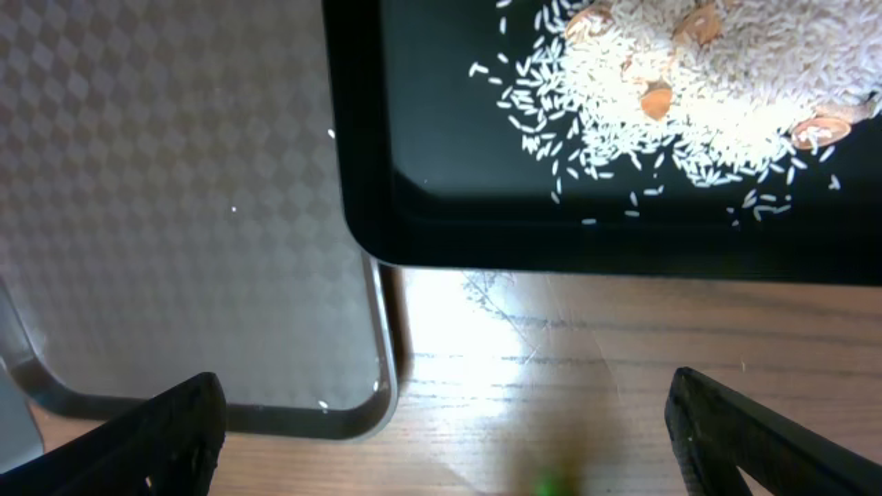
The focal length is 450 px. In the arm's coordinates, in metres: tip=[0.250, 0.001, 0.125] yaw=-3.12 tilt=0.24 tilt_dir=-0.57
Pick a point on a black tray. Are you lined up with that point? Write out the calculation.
Black tray: at (448, 207)
Where the gripper would land: (490, 247)
Error right in the image ≈ -0.023 m
Error up in the image ≈ 0.013 m
Image right, in the arm's axes = (cos(yaw), sin(yaw)) = (cos(-3.12), sin(-3.12)) = (-1.000, -0.022)
Image up, in the arm's axes = (-sin(yaw), cos(yaw)) = (0.022, -1.000)
Move = error right × image right + error up × image up = -0.023 × (-1.000, -0.022) + 0.013 × (0.022, -1.000) = (0.023, -0.012) m
Target = tip + move = (0.250, 0.001) + (0.023, -0.012) = (0.273, -0.011) m
Distance to move = √(0.023² + (-0.012)²) = 0.026 m
Lined up (within 0.02 m)? 0.026 ≥ 0.02, so no
